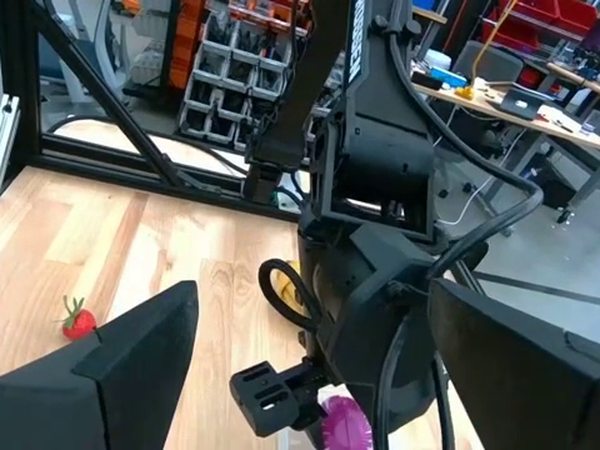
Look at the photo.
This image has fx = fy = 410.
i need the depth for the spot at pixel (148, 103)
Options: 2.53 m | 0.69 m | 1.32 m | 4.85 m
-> 2.53 m
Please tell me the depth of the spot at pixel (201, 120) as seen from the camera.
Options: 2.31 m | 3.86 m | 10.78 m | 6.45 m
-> 2.31 m
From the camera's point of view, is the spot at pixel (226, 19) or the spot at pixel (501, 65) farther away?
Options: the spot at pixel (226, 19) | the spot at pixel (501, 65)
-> the spot at pixel (501, 65)
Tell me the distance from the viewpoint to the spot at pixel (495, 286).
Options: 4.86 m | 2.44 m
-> 2.44 m
